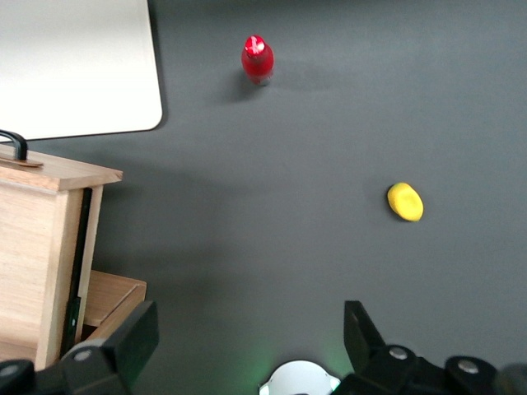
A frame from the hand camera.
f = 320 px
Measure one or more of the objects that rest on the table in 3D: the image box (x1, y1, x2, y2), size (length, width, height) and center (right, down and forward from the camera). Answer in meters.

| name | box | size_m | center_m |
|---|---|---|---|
| red bottle | [241, 35, 274, 86] | [0.046, 0.036, 0.195] | [-0.008, -0.213, 0.516] |
| yellow oval object | [387, 183, 424, 221] | [0.077, 0.053, 0.043] | [0.280, 0.010, 0.629] |

